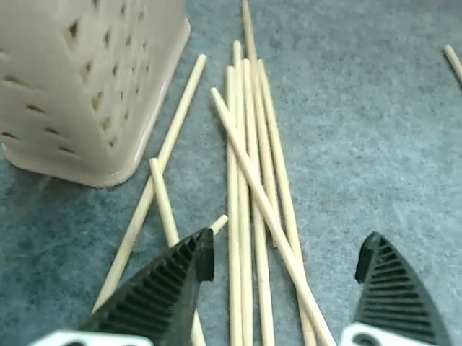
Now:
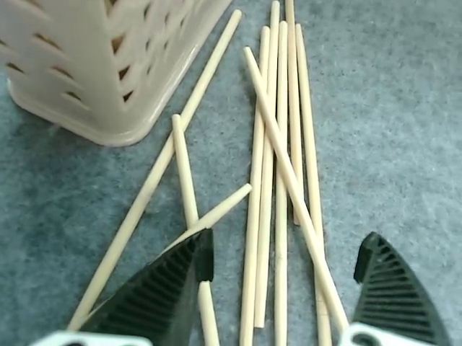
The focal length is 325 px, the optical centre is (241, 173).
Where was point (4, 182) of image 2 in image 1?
[1, 239]
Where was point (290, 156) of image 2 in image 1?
[264, 182]
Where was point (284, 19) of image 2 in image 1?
[246, 56]
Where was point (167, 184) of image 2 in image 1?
[150, 224]
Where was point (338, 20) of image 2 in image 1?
[298, 50]
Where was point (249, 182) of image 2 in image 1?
[227, 211]
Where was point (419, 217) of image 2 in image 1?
[392, 226]
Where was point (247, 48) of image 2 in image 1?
[215, 88]
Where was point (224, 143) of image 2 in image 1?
[201, 178]
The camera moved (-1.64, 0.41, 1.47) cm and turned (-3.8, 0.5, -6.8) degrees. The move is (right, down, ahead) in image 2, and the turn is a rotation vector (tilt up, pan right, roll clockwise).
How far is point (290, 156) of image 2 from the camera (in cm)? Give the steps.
In image 1: (264, 182)
Lens distortion: small
Without the rotation = (264, 182) rotated by (3.8, -0.5, 6.8) degrees = (261, 163)
Parallax in x = 261 − 290 = -29 px
Pixels from centre = 261 − 241 = 20 px
Depth = (focal length × move right − pixels from centre × move ahead) / parallax = (325 × (-1.64) − 20 × 1.47) / (-29) = (-533 − 29.4) / (-29) = -562.4 / (-29) = 19.4 cm
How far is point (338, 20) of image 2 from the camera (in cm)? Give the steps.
In image 1: (298, 50)
Lens distortion: small
Without the rotation = (298, 50) rotated by (3.8, -0.5, 6.8) degrees = (312, 33)
Parallax in x = 312 − 338 = -26 px
Pixels from centre = 312 − 241 = 71 px
Depth = (focal length × move right − pixels from centre × move ahead) / parallax = (325 × (-1.64) − 71 × 1.47) / (-26) = (-533 − 104.37) / (-26) = -637.37 / (-26) = 24.5 cm
